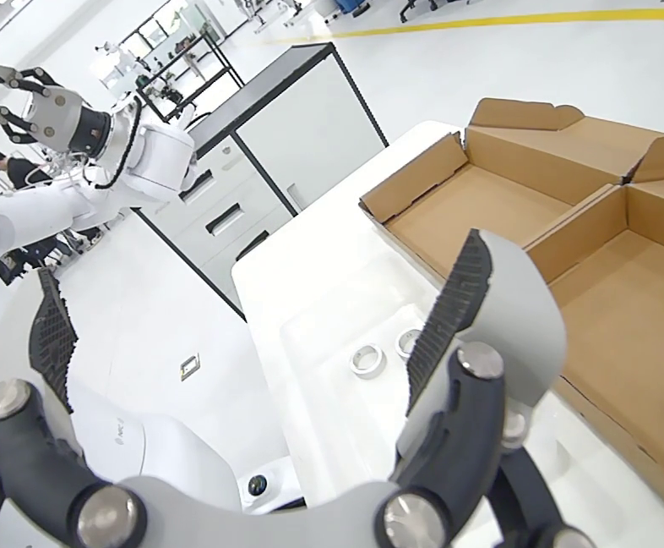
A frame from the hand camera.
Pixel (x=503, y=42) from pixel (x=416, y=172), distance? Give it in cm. About 245.4 cm, straight-line.
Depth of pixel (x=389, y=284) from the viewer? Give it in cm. Estimated at 67.7 cm.
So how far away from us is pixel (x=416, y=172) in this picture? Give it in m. Roughly 0.757 m from the viewpoint.
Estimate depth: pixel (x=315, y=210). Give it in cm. I'd estimate 96.0 cm.
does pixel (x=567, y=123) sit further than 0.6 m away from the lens yes
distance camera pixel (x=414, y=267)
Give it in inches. I'd estimate 26.5 in.
